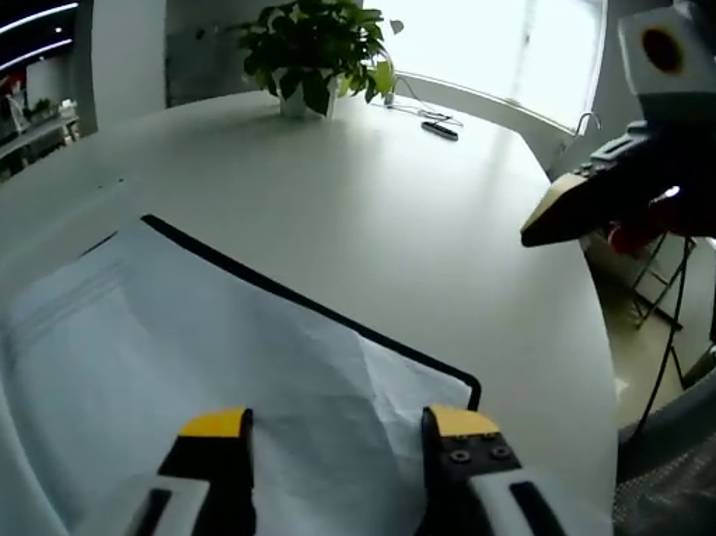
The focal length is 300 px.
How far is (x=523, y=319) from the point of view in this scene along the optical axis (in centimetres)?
20.3

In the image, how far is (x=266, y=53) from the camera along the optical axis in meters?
0.490

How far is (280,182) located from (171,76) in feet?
11.150

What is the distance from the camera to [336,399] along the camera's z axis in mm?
125

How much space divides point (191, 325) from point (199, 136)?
0.469 meters

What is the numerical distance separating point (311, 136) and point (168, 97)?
329.5 cm

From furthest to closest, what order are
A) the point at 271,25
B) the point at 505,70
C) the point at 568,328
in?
the point at 505,70
the point at 271,25
the point at 568,328

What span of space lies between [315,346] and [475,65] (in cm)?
226.2

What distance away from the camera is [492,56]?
1523 millimetres

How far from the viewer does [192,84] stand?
2294 millimetres

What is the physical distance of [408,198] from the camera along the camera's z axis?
33.3 centimetres

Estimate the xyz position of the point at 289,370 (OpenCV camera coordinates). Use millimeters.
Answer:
(-33, 50, 135)

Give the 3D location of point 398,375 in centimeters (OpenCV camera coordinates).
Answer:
(2.1, 5.4, 14.2)

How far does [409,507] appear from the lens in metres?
0.089

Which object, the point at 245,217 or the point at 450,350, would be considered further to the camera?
the point at 245,217

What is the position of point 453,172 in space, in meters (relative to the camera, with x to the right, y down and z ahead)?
(0.155, -0.154, 0.444)

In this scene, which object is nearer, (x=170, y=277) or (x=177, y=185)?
(x=170, y=277)

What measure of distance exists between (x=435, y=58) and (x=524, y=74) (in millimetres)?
663

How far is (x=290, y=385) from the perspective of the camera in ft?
0.420

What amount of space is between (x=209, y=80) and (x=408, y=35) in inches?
76.82

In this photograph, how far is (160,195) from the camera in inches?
10.71

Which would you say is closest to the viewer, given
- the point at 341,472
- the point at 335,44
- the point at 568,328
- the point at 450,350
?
the point at 341,472

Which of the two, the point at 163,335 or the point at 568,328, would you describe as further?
the point at 568,328
